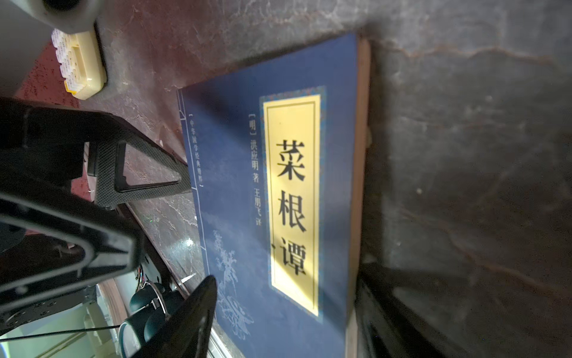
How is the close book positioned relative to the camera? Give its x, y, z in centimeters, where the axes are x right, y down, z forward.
(-0.3, -2.2, 8.8)

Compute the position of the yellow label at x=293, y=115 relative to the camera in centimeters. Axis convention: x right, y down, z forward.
(0.4, -2.3, 8.2)

